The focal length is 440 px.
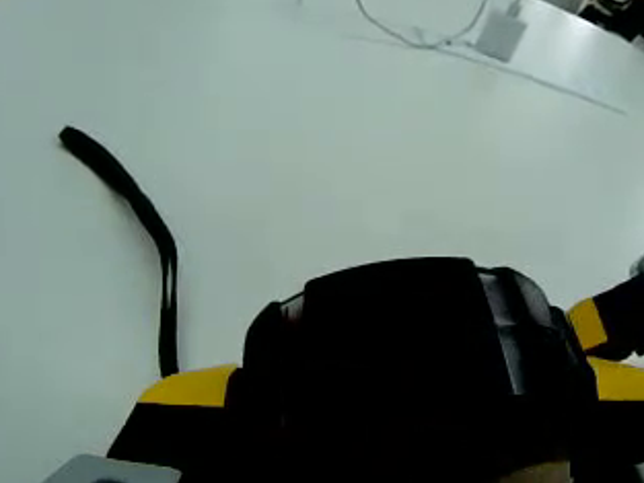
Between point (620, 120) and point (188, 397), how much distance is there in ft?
1.83

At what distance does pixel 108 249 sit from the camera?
17.6cm

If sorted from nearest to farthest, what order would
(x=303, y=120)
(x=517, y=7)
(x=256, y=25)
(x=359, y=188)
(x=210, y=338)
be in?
1. (x=210, y=338)
2. (x=359, y=188)
3. (x=303, y=120)
4. (x=256, y=25)
5. (x=517, y=7)

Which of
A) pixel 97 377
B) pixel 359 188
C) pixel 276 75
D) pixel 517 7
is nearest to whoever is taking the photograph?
pixel 97 377

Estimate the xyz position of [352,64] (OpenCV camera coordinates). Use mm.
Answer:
(22, -146, 341)

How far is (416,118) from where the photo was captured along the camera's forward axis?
0.31m

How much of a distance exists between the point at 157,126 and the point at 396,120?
0.539 ft

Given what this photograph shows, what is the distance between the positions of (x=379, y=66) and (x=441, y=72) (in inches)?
2.65

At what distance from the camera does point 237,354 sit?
0.532 ft

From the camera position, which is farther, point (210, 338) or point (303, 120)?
point (303, 120)

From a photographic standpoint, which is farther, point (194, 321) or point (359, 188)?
point (359, 188)

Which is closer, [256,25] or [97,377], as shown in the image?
[97,377]

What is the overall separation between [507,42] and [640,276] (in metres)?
0.38

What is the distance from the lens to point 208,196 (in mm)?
212

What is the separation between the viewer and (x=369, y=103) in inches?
12.00

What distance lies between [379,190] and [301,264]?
0.07 meters

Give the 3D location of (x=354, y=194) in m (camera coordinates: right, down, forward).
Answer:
(0.018, -0.026, 0.237)

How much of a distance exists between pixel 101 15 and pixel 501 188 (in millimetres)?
360

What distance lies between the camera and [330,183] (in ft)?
0.78

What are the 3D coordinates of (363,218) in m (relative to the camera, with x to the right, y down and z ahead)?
(0.021, -0.012, 0.226)

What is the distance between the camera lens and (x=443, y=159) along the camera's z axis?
279 millimetres

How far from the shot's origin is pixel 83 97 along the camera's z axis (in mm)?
238

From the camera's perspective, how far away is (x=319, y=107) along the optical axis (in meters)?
0.29
